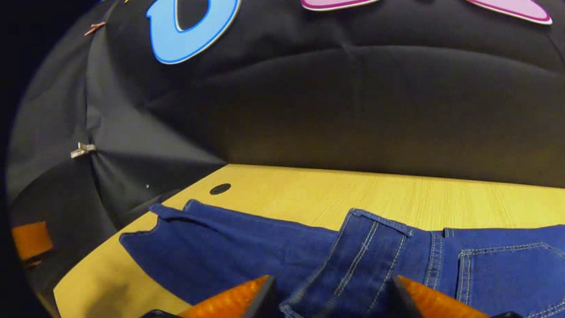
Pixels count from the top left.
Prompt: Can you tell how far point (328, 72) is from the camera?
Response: 301mm.

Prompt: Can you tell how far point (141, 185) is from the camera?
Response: 719mm.

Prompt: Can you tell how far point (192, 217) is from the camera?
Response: 343mm.

